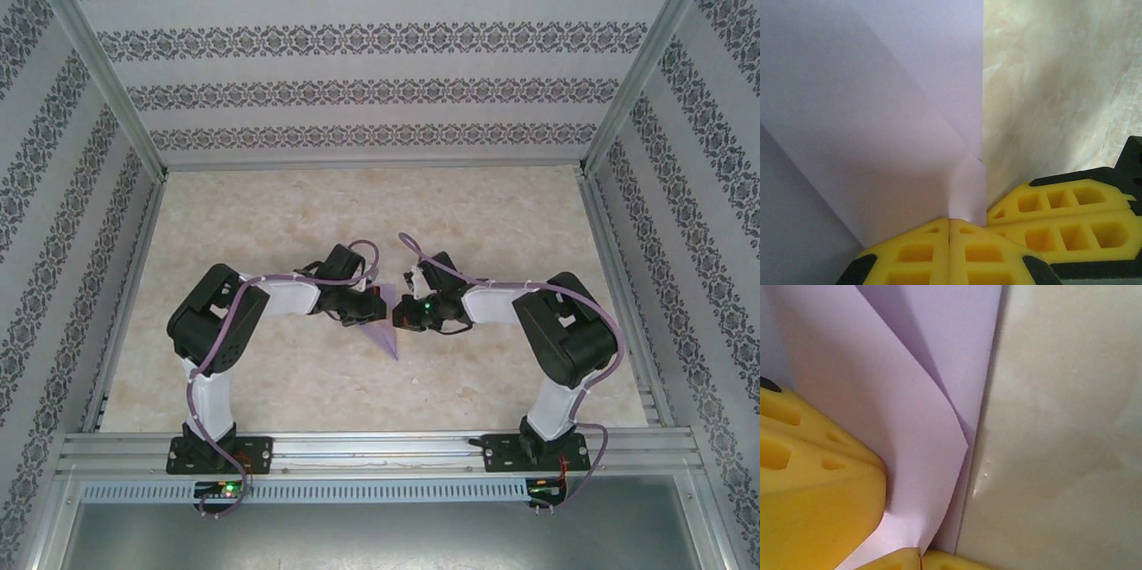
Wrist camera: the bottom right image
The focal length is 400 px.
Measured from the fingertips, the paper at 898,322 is 5.6 cm away.
